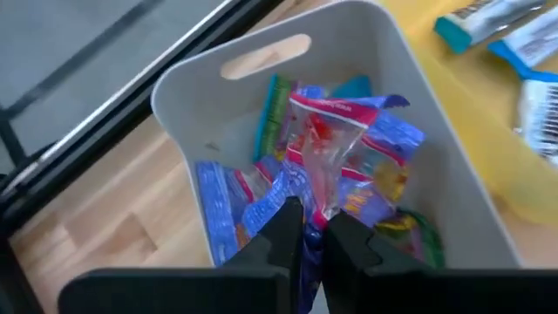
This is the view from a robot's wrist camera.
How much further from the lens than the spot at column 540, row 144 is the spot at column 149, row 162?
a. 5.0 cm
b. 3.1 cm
a

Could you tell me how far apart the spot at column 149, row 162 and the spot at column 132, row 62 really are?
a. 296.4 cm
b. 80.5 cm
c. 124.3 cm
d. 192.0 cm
c

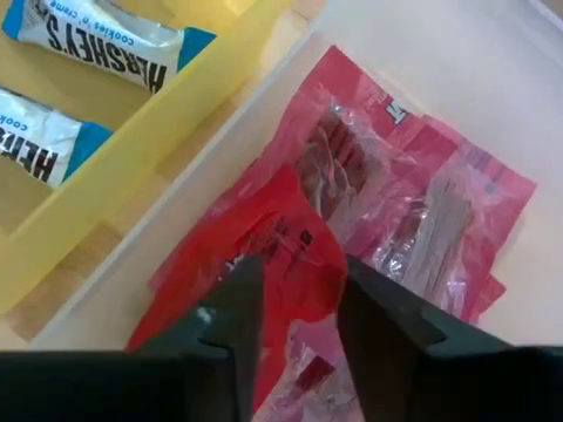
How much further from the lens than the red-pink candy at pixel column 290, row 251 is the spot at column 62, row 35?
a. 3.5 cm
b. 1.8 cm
a

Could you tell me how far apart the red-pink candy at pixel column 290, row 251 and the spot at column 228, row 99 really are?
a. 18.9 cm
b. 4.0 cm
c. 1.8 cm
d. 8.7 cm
d

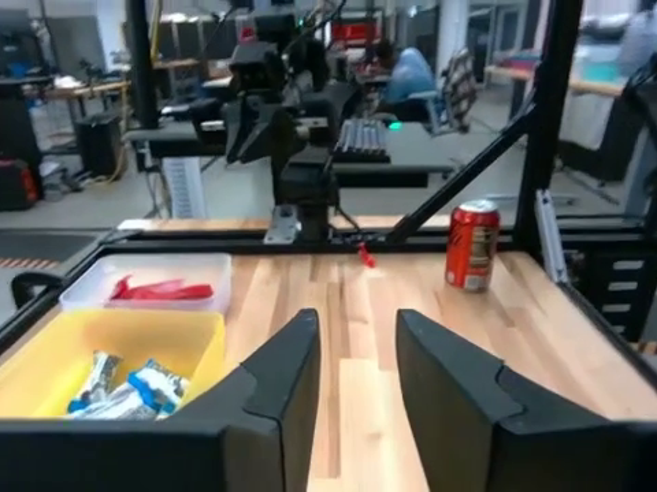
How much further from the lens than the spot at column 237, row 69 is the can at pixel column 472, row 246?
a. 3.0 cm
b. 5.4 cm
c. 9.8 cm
c

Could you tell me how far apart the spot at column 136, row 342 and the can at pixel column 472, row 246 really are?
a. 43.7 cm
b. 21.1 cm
a

